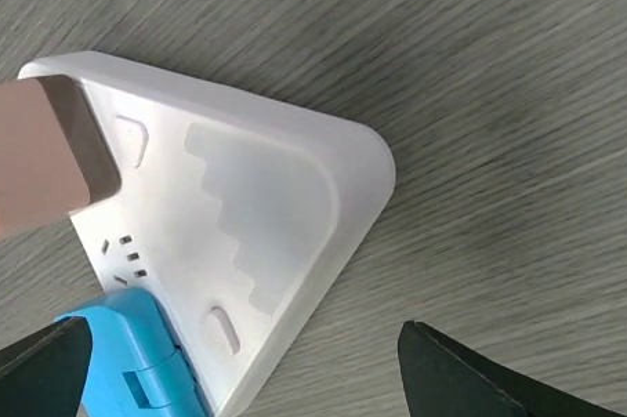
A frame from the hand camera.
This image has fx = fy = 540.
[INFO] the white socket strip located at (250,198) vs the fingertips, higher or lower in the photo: Higher.
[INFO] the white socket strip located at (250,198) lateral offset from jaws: Right: 0.3 centimetres.
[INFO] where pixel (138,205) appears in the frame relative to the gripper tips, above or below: Above.
